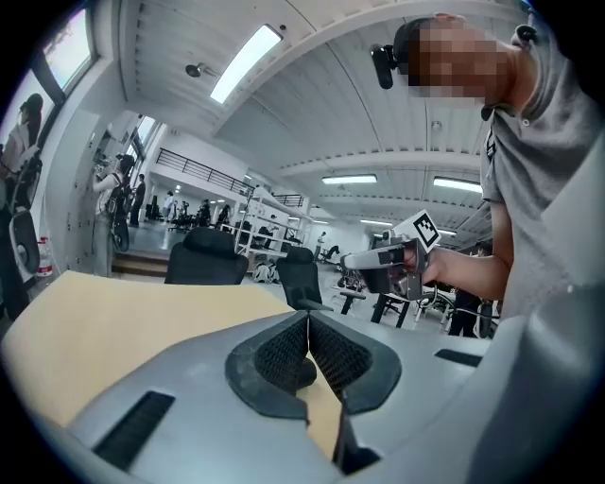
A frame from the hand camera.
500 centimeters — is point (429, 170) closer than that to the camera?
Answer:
yes
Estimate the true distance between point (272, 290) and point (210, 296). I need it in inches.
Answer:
I get 94.4 inches.
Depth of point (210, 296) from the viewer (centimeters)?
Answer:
53.7 centimeters from the camera.
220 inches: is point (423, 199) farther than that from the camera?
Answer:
no
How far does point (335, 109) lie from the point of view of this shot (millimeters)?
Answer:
1468 millimeters, roughly.
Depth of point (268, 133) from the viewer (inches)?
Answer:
Roughly 88.1 inches.
